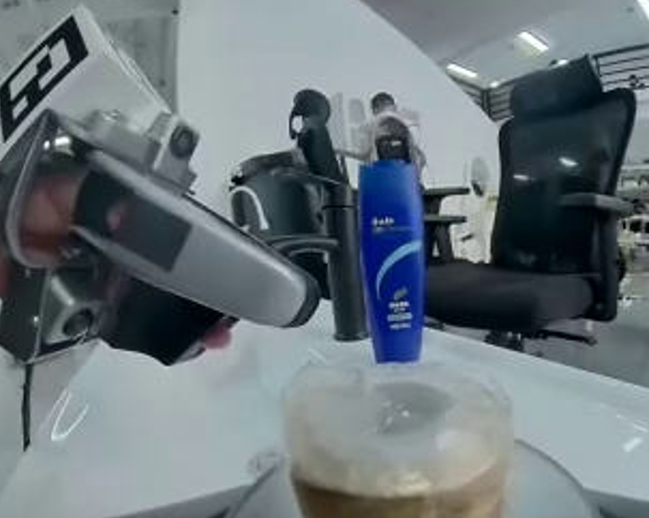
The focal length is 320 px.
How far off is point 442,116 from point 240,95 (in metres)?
2.448

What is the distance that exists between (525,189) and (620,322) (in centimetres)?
123.1

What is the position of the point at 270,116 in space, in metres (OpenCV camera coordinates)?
(-0.412, -1.041, 2.409)

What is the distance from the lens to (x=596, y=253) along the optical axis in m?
0.726

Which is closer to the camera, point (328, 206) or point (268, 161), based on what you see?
point (328, 206)

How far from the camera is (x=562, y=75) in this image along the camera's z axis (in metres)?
0.842

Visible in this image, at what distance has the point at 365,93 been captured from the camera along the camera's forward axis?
3090mm

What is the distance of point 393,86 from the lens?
3261 millimetres

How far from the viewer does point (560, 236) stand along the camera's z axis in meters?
0.841

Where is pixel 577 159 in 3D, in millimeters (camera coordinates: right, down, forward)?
(737, -345, 793)

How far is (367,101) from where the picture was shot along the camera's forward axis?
3042mm

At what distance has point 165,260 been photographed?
119 millimetres

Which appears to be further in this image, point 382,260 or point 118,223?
point 382,260

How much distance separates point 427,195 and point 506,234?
1.033 ft

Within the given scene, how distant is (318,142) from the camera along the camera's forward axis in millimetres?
1146

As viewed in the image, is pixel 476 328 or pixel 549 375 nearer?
pixel 549 375

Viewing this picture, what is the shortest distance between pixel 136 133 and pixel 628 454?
315 mm
